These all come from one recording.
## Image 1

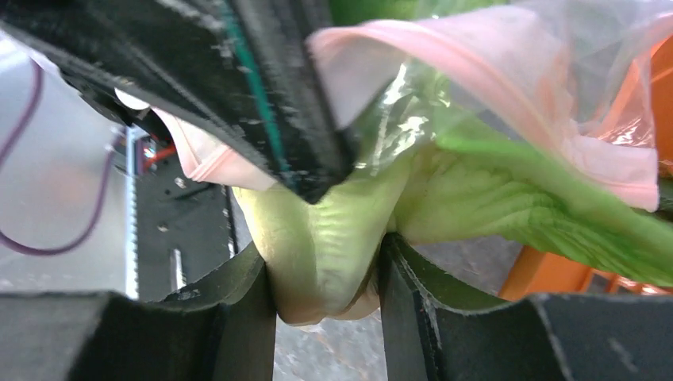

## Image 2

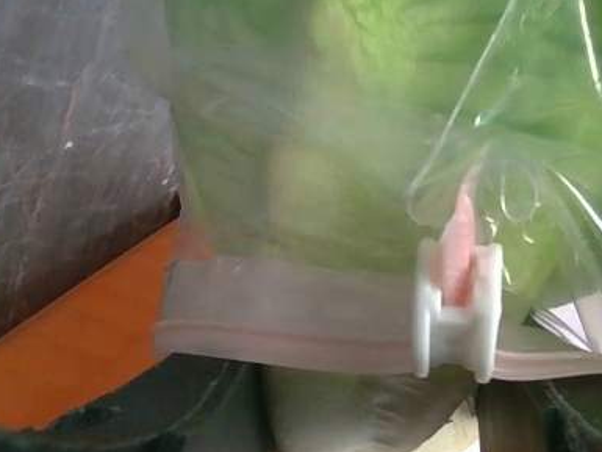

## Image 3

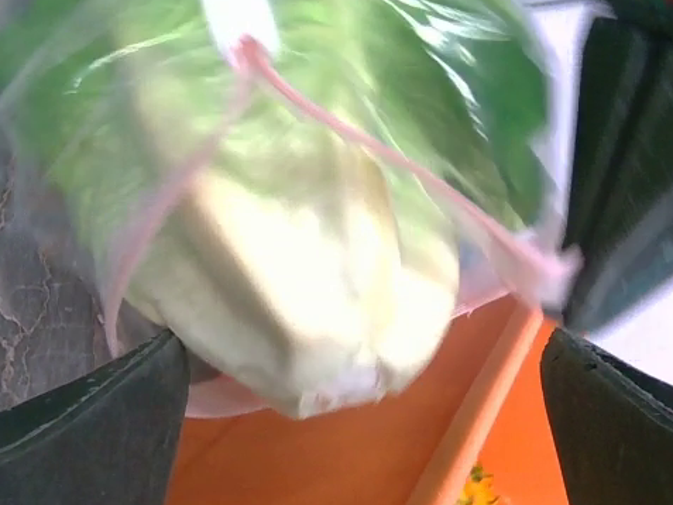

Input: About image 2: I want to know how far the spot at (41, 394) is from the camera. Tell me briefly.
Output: 22.8 cm or so.
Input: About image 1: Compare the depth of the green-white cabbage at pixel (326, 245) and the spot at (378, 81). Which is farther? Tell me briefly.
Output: Farther: the green-white cabbage at pixel (326, 245)
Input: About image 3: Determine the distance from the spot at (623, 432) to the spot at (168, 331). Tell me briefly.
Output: Close to 9.6 cm.
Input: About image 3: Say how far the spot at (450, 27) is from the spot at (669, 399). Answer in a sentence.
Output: My estimate is 10.0 cm.
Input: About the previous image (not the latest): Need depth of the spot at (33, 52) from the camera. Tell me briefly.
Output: About 24.6 cm.
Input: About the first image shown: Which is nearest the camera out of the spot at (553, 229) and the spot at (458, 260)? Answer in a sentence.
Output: That's the spot at (553, 229).
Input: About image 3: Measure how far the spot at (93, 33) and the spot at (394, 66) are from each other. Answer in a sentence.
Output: The distance is about 7.0 cm.
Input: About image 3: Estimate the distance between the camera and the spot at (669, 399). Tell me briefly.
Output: Looks like 9.4 cm.
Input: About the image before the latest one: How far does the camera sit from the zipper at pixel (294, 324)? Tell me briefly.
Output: Around 9.8 cm.
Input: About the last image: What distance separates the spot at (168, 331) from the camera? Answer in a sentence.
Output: It's about 14.0 cm away.
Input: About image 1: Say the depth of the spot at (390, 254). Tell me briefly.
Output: Close to 11.0 cm.
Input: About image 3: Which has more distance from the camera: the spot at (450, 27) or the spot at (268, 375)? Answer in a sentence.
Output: The spot at (450, 27) is the farther one.
